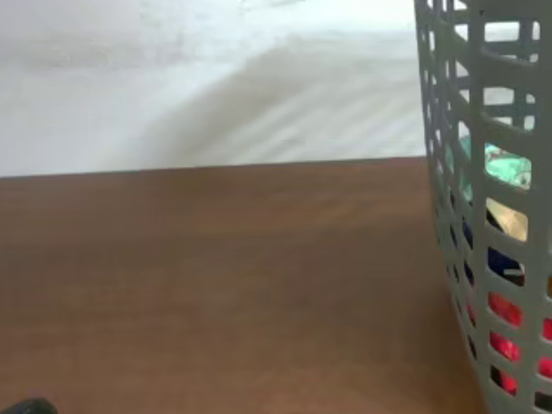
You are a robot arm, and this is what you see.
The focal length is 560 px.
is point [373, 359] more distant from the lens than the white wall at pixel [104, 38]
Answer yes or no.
No.
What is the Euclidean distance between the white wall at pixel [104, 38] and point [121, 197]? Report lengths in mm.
158 millimetres.
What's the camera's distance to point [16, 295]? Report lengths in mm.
459 millimetres.
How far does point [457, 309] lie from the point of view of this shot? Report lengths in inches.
12.8 inches.
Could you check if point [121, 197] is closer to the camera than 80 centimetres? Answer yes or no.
Yes.
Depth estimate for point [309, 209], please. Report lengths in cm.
53.0 centimetres.
